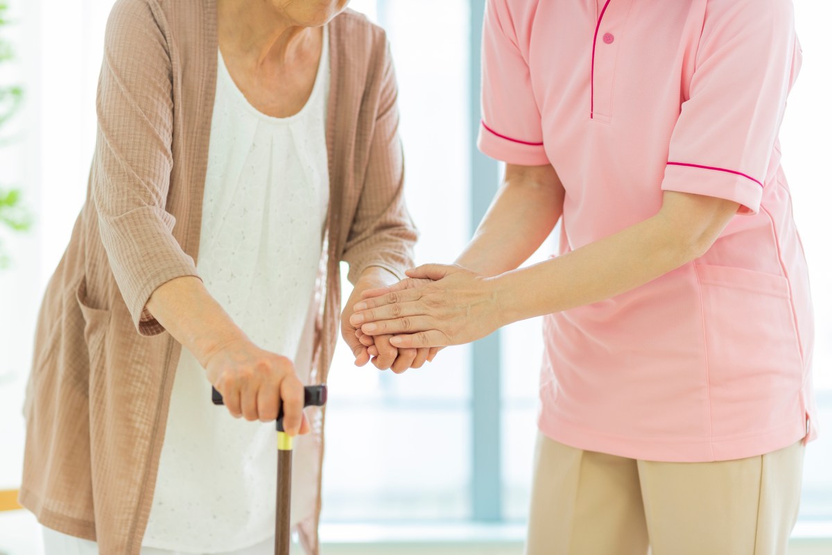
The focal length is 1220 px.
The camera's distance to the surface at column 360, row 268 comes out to 6.1 ft.
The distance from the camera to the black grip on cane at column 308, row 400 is 4.6 ft.
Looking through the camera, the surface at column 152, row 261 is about 5.1 ft away.
